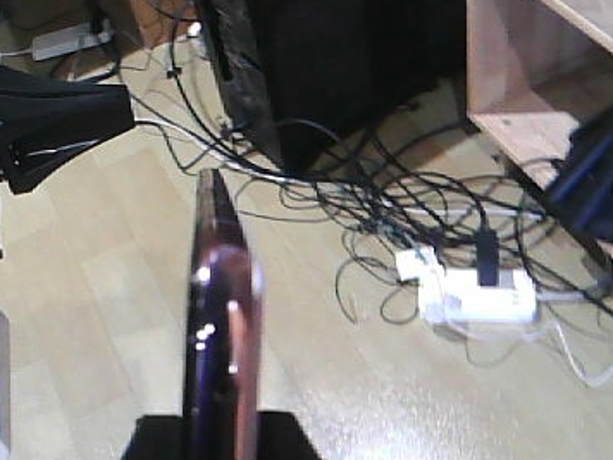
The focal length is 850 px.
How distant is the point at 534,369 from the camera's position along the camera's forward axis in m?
1.321

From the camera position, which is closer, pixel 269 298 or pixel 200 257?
pixel 200 257

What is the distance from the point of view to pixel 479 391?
1.309 meters

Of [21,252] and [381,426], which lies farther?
[21,252]

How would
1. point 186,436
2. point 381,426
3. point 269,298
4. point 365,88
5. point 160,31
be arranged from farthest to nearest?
point 160,31 → point 365,88 → point 269,298 → point 381,426 → point 186,436

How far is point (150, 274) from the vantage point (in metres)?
1.594

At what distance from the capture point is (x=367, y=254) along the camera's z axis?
152.8 centimetres

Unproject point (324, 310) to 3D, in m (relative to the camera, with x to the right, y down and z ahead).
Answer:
(0.031, 0.138, 1.453)

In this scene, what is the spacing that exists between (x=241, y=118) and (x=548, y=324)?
0.749 m

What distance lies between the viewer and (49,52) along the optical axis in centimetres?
213.1

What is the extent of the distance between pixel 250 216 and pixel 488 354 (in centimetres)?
51.9

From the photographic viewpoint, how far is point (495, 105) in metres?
1.590

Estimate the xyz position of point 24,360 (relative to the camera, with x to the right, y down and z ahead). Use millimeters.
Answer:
(-508, 237, 1495)

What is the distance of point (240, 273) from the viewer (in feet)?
0.329

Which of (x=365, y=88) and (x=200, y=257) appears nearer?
(x=200, y=257)

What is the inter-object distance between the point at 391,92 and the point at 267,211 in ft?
1.150

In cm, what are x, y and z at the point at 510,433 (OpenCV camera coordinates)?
(29.1, 29.3, 125.9)

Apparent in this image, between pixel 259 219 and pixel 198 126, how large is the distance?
36.2 centimetres

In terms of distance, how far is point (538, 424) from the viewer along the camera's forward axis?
4.137 feet

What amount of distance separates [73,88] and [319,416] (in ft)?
3.176

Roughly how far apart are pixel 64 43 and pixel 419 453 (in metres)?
1.414

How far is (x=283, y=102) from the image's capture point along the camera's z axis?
1578mm

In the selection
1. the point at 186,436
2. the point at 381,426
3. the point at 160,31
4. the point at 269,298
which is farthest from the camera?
the point at 160,31
